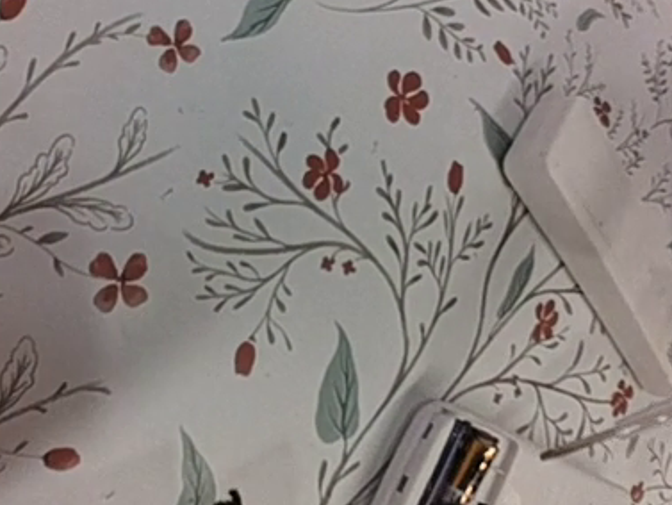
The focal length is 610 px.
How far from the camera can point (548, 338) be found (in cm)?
20.8

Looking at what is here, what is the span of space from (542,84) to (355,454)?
0.458 feet

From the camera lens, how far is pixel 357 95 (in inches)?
6.24

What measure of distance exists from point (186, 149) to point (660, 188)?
221 mm

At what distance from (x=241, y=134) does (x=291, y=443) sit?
0.079 m

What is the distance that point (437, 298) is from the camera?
17.7 cm

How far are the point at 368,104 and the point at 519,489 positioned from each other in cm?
12.6

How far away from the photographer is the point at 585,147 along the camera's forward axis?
18.2 cm

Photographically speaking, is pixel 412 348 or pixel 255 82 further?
pixel 412 348

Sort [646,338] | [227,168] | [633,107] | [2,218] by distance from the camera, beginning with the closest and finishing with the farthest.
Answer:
1. [2,218]
2. [227,168]
3. [646,338]
4. [633,107]

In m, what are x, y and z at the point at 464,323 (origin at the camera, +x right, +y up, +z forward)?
(0.039, -0.022, 0.184)

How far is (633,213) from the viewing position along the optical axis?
0.201 metres

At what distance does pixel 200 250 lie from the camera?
0.136 m

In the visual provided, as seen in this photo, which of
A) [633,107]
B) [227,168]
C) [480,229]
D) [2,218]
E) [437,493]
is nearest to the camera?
[2,218]

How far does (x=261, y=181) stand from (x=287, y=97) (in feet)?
0.074

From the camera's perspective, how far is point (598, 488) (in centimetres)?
20.4

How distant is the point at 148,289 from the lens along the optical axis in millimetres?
130

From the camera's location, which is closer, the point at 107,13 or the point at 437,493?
the point at 107,13

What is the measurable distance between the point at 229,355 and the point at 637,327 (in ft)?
0.511

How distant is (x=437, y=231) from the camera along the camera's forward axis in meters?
0.176

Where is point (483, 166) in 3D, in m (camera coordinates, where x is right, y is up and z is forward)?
(0.047, 0.027, 0.186)

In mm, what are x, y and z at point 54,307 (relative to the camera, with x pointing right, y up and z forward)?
(-59, -12, 119)
